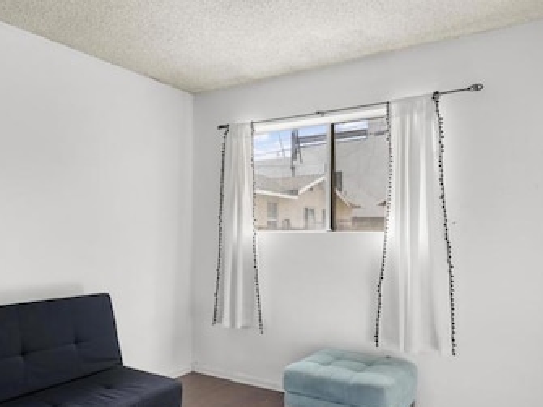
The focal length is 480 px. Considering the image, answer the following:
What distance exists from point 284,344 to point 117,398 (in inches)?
67.6

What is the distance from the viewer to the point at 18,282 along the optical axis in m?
2.77

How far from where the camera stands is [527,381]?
302 centimetres

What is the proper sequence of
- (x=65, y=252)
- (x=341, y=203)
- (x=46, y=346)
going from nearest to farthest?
1. (x=46, y=346)
2. (x=65, y=252)
3. (x=341, y=203)

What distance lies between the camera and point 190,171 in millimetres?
4330

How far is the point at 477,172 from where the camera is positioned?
127 inches

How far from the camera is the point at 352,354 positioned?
336 cm

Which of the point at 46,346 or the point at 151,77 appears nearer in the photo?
the point at 46,346

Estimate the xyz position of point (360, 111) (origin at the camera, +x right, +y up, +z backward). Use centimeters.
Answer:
(61, 65, -363)

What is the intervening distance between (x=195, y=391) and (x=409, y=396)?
5.20 ft

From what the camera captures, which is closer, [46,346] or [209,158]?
[46,346]

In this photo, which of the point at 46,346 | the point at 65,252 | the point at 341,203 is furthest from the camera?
the point at 341,203

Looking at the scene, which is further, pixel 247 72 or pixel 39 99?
pixel 247 72

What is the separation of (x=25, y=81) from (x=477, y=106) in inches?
111

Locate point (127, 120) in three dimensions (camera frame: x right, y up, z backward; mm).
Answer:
(-1134, 641, -3666)

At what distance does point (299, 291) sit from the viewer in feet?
12.4

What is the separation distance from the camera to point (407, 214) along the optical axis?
10.9 ft

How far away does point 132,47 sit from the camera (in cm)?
324

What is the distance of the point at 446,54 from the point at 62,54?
252 centimetres

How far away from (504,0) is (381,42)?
73cm

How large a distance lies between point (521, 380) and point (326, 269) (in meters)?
1.35

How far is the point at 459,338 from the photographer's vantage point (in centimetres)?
319

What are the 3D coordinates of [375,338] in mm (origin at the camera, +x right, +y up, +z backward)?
(696, -940, -3437)
